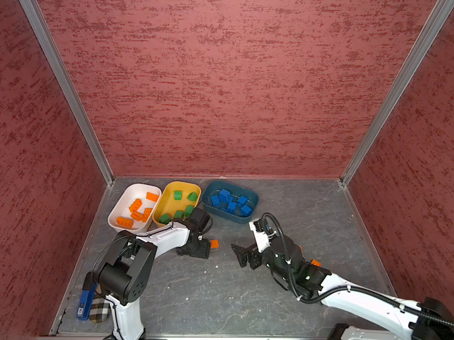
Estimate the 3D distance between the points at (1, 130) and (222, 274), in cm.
79.4
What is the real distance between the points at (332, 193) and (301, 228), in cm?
27.3
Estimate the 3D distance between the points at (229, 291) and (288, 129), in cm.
69.4
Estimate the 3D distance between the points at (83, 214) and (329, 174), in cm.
117.9
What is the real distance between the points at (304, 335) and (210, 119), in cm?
85.5
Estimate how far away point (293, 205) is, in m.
1.133
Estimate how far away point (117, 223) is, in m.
1.053
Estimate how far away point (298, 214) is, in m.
1.103
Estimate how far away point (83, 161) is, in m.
1.048
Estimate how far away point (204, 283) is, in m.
0.902
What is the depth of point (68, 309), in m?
0.851
